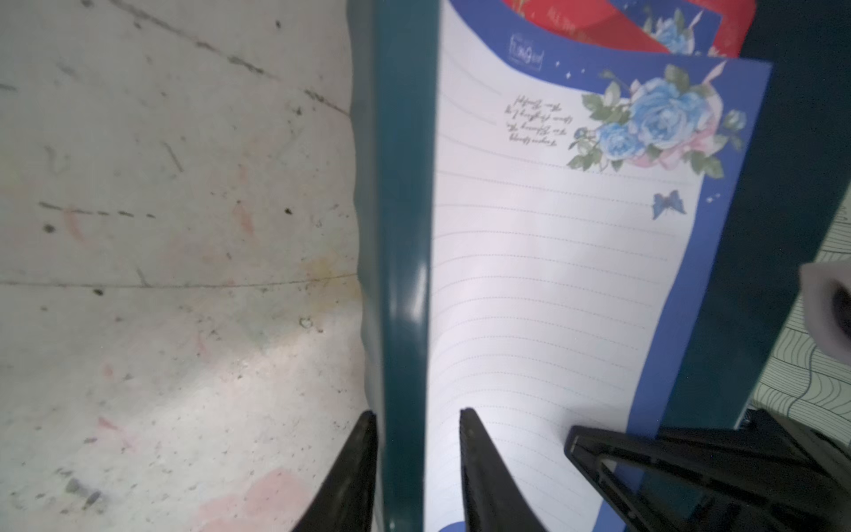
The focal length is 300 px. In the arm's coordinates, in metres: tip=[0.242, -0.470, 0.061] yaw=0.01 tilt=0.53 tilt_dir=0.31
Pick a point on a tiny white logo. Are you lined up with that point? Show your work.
Tiny white logo: pixel (526, 56)
Going straight down, the gripper lands at: (373, 354)
Gap right in the image ≈ 0.053 m
Gap up in the image ≈ 0.107 m
Image right, in the arm's axes = (cos(yaw), sin(yaw)) = (cos(0.01), sin(0.01)) = (1.000, 0.010)
Image up, in the arm's axes = (-sin(yaw), cos(yaw)) = (-0.010, 1.000)
Move = gap right · image right + gap up · image up = 0.053 · (1.000, 0.010) + 0.107 · (-0.010, 1.000) = (0.052, 0.108) m
Target = tip + move = (0.242, -0.470) + (0.052, 0.108) = (0.294, -0.362) m
Distance to move = √(0.052² + 0.108²) = 0.120 m
Lined up (within 0.02 m)? 0.120 ≥ 0.02, so no
